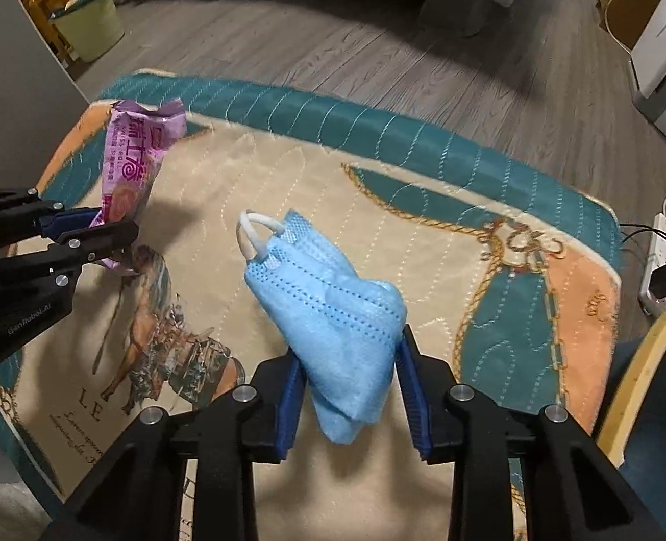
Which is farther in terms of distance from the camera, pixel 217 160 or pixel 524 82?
pixel 524 82

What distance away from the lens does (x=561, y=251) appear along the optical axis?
0.477 feet

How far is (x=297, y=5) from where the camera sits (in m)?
0.630

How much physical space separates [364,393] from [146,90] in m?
0.297

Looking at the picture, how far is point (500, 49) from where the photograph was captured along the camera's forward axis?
54.6 centimetres

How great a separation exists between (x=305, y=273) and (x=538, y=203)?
0.141 meters

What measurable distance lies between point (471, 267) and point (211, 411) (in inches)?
5.44

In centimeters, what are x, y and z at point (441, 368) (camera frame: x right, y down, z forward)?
(3.4, 3.1, 9.1)

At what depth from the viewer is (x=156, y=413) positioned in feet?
0.226

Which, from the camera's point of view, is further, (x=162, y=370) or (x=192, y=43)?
(x=192, y=43)

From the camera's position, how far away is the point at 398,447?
5.41 inches

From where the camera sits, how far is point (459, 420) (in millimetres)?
69

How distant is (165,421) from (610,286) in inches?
9.13

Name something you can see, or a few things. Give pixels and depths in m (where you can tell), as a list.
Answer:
- yellow-rimmed bin (664,334)
- crumpled blue face mask (336,303): 0.099 m
- power strip (661,252)

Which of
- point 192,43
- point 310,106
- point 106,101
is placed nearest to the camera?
point 310,106

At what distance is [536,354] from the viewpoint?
0.137 m

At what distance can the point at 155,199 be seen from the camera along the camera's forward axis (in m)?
0.192

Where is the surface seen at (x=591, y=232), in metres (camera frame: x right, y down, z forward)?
(0.162, -0.022, 0.147)
